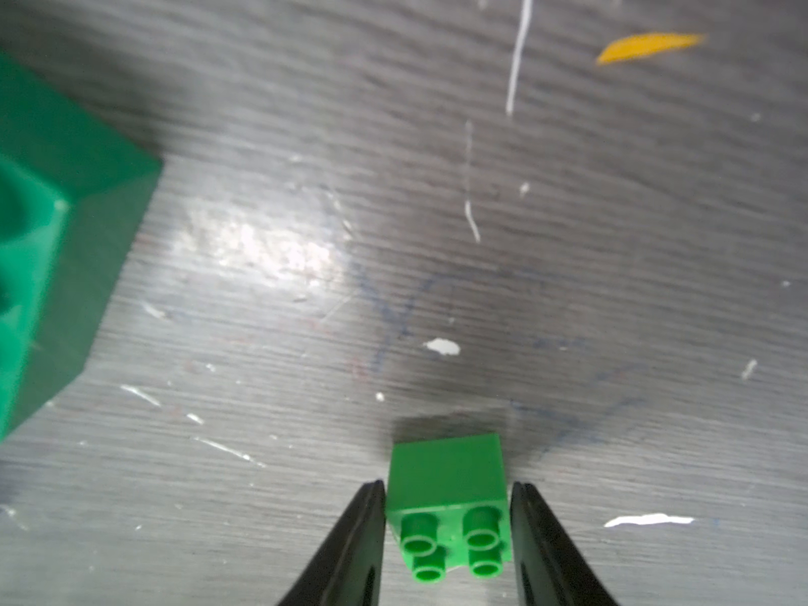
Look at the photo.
The green brick located at (x=447, y=508) is at a depth of 3.4 in.
The estimated width of the green brick located at (x=447, y=508) is 1.2 in.
